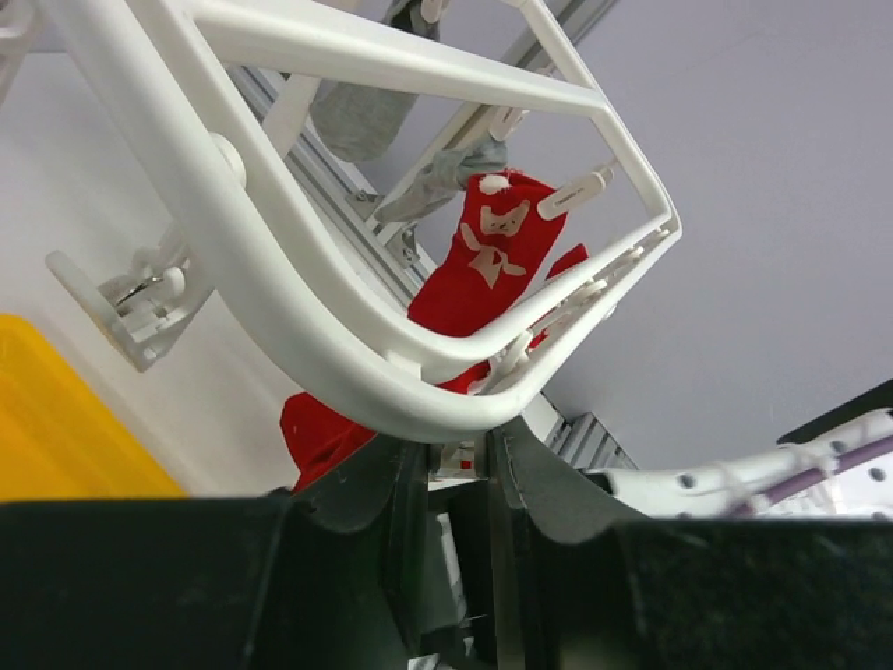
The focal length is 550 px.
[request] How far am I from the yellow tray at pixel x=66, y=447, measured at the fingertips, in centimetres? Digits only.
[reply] 39.6
